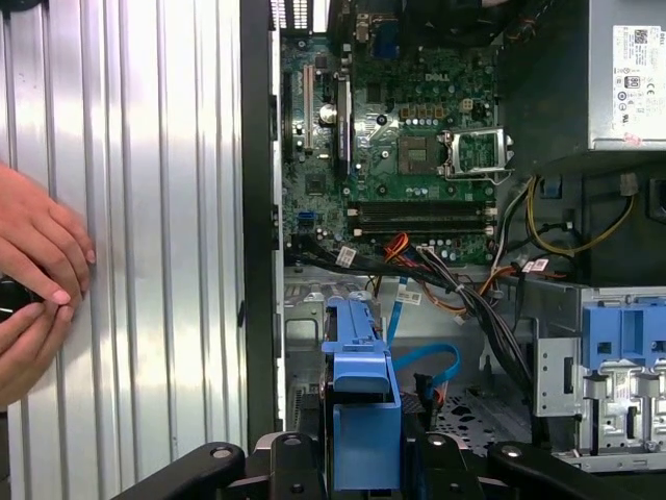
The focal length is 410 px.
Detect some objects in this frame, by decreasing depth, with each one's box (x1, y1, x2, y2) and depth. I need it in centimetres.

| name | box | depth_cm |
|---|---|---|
| green motherboard | [281, 36, 496, 265] | 44.4 |
| black RAM slot | [350, 201, 489, 234] | 44.0 |
| black cable bundle | [287, 235, 450, 291] | 40.5 |
| black cable bundle | [418, 248, 549, 446] | 35.3 |
| gray power supply | [498, 0, 666, 174] | 31.7 |

